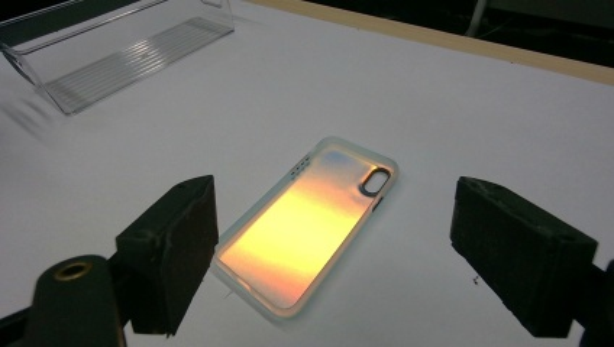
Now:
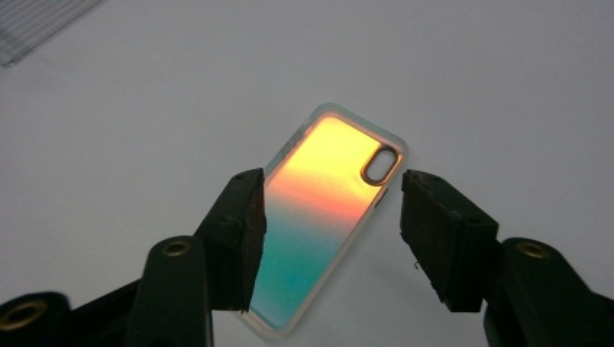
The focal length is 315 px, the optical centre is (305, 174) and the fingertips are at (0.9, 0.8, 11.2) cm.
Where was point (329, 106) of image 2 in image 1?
[332, 139]
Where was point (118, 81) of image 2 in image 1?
[158, 125]
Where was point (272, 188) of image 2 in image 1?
[282, 200]
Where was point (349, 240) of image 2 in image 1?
[351, 237]
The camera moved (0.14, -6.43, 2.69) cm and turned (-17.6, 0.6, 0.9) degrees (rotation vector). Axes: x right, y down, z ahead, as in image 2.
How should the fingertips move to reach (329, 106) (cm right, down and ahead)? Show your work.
Same point in image 1: (332, 139)
Lens distortion: small
Without the rotation = (332, 139) rotated by (17.6, -0.6, -0.9) degrees = (329, 34)
Disparity in y = 34 - 106 = -72 px
Pixels from centre = 34 - 174 = -140 px
Depth = (focal length * move down - pixels from centre * move ahead) / disparity = (315 * (-6.43) - (-140) * 2.69) / (-72) = (-2025.45 - (-376.6)) / (-72) = -1648.85 / (-72) = 22.9 cm
Right of the camera = (x - centre x) * depth / focal length = (329 - 305) * 22.9 / 315 = 1.7 cm
Down from the camera = (y - centre y) * depth / focal length = (106 - 174) * 22.9 / 315 = -4.9 cm
Offset = (right, down, depth) - fingertips = (1.7, -4.9, 22.9) - (0.9, 0.8, 11.2) = (0.8, -5.7, 11.7) cm
Is that point where the fingertips would close? no
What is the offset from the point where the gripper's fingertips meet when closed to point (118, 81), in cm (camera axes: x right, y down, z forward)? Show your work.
Same point in image 1: (158, 125)
Lens distortion: small
Without the rotation = (158, 125) rotated by (17.6, -0.6, -0.9) degrees = (137, 20)
Disparity in y = 20 - 81 = -61 px
Pixels from centre = 20 - 174 = -154 px
Depth = (focal length * move down - pixels from centre * move ahead) / disparity = (315 * (-6.43) - (-154) * 2.69) / (-61) = (-2025.45 - (-414.26)) / (-61) = -1611.19 / (-61) = 26.4 cm
Right of the camera ≈ -15.9 cm
Down from the camera ≈ -7.8 cm
Offset = (right, down, depth) - fingertips = (-15.9, -7.8, 26.4) - (0.9, 0.8, 11.2) = (-16.8, -8.6, 15.2) cm
Is that point where the fingertips would close? no
